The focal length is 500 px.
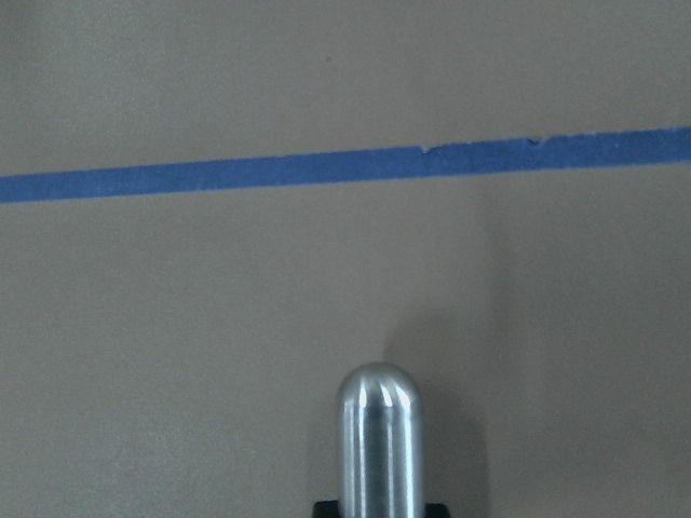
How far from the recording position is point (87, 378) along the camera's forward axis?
0.183 metres

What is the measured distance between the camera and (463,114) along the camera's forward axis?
0.502 feet

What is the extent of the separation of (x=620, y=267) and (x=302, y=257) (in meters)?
0.096

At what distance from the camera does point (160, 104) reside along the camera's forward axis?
0.563 ft

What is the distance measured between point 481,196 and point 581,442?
8.1cm

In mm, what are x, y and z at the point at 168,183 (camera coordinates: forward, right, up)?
(173, -61, 27)

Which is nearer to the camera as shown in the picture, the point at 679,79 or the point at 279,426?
the point at 679,79

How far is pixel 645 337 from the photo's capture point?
0.482ft

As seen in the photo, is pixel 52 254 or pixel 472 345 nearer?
pixel 472 345

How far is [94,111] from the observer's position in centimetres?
17.7

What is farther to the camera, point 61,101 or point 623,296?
point 61,101

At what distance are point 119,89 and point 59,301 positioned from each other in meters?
0.080

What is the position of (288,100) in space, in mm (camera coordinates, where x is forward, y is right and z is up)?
(163, -19, 52)

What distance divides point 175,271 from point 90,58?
0.265ft

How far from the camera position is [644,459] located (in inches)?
5.86

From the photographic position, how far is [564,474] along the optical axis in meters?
0.153

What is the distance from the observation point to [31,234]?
184mm

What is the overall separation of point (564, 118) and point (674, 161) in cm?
3.3

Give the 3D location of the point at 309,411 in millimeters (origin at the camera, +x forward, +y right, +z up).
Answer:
(168, -12, -50)

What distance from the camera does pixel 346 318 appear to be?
0.536 ft

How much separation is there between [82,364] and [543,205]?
0.551 ft
